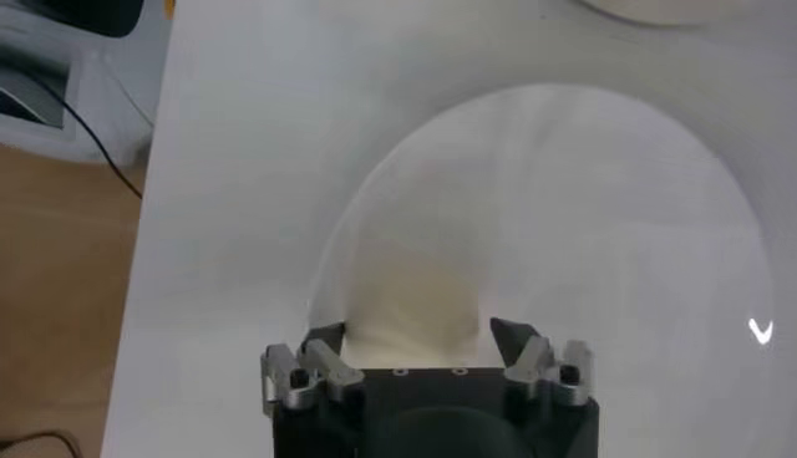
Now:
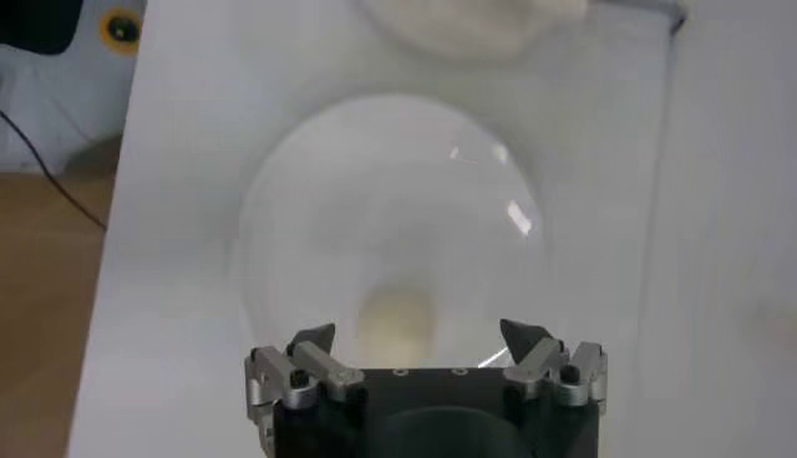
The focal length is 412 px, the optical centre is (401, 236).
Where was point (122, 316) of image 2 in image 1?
[144, 409]
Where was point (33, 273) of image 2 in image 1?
[105, 263]
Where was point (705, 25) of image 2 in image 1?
out of view
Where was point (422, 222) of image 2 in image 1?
[577, 280]
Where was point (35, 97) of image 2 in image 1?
[101, 83]
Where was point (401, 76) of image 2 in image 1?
[557, 54]
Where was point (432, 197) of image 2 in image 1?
[594, 242]
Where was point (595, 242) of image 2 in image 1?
out of view
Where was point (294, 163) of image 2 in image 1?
[394, 193]
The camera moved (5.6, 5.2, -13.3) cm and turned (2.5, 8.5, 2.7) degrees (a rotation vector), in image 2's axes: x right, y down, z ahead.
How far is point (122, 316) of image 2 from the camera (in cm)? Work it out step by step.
In image 1: (144, 409)
Lens distortion: small
Without the rotation = (144, 409) rotated by (-2.5, -8.5, -2.7) degrees = (53, 467)
Shift in y = 467 − 316 = 151 px
Pixels from centre = 467 − 236 = 231 px
Depth = (focal length × move down − pixels from centre × move ahead) / shift = (412 × 5.2 − 231 × (-13.3)) / 151 = (2142.4 − (-3072.3)) / 151 = 5214.7 / 151 = 34.5 cm
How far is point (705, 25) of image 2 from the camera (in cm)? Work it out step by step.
In image 1: out of view, so can't triangulate
Estimated depth ≈ 49.7 cm
